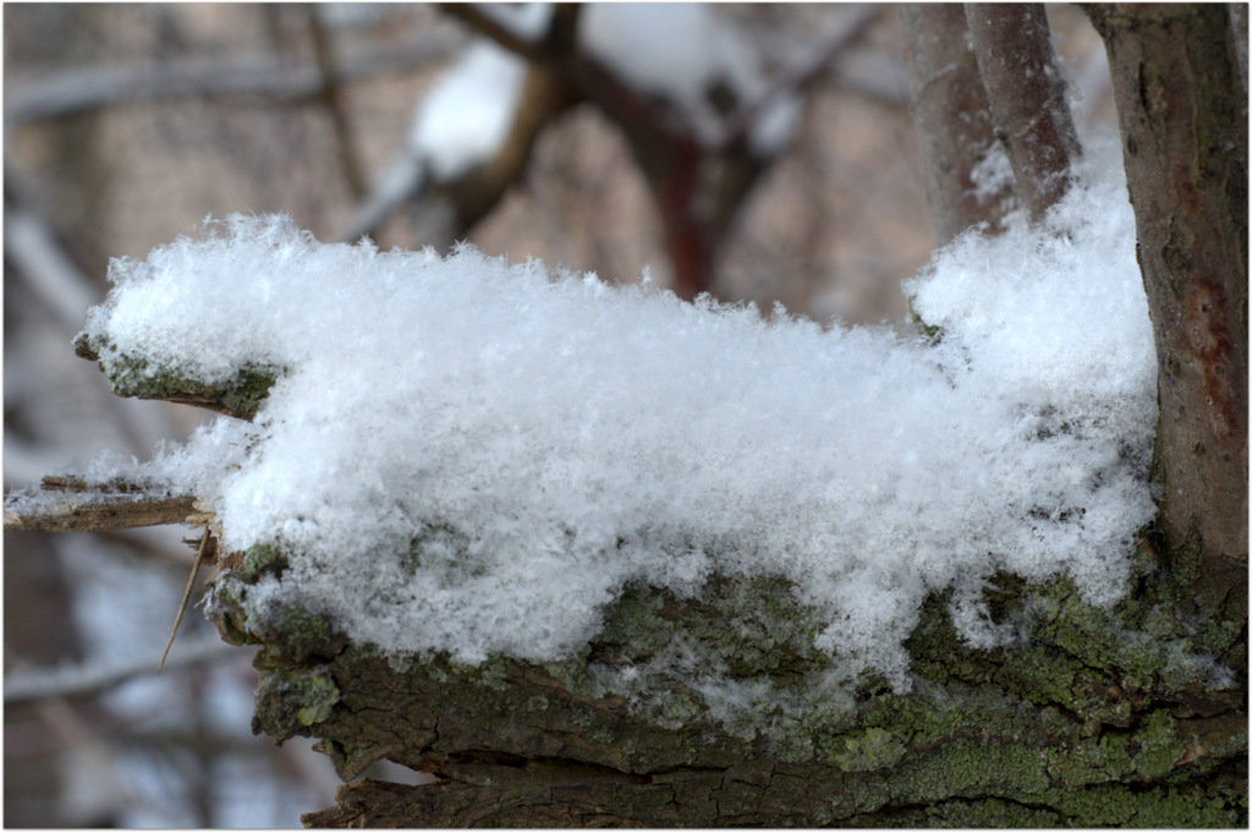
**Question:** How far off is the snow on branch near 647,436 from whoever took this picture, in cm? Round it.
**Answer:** 21cm

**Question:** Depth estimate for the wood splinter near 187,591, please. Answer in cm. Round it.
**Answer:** 21cm

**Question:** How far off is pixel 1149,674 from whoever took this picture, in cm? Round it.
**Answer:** 21cm

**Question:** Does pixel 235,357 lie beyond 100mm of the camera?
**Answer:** Yes

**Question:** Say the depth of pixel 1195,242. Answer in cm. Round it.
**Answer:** 18cm

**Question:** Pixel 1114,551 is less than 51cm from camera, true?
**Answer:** Yes

